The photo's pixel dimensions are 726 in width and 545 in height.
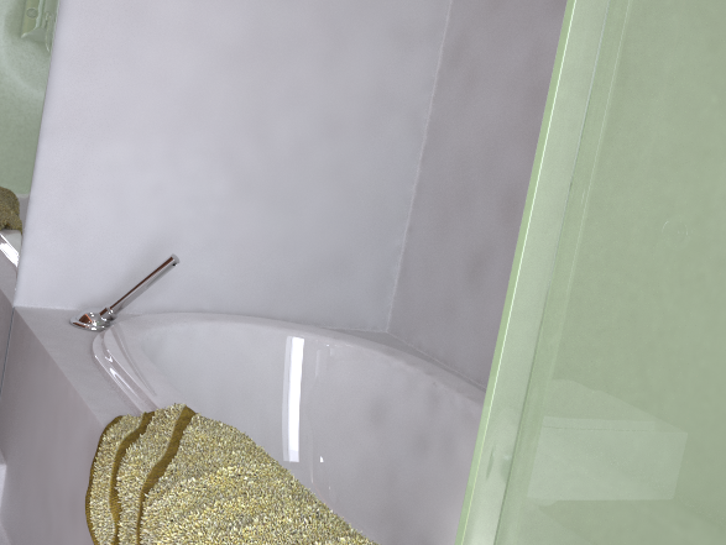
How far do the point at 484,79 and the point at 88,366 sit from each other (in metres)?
1.25

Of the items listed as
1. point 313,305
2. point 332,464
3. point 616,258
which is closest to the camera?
point 616,258

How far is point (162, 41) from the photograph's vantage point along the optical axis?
261 cm

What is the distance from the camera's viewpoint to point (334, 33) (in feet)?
9.25

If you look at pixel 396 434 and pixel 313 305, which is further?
pixel 313 305

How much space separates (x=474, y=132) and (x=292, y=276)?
0.61m

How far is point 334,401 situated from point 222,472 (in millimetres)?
1129

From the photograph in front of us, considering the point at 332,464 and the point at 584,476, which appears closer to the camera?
the point at 584,476

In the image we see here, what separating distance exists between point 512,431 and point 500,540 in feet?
0.33

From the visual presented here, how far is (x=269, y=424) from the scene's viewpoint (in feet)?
8.99

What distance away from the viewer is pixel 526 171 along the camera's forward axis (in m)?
2.63

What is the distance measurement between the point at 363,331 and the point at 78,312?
31.8 inches

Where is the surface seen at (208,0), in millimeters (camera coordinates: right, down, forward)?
(-378, -666, 2635)

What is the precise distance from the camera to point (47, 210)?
2.57 m

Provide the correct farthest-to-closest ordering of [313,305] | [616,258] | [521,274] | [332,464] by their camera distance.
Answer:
[313,305] > [332,464] > [521,274] > [616,258]

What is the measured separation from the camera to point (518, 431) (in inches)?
40.5

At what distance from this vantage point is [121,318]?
2675mm

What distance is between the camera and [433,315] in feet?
9.58

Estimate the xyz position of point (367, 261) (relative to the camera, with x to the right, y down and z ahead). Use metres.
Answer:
(0.01, -0.03, 3.03)

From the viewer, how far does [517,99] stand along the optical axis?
2.68 metres

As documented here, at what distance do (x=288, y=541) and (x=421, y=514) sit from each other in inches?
42.8

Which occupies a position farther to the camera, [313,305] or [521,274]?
[313,305]

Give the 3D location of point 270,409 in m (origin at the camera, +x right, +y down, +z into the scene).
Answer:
(-0.23, 0.34, 2.74)
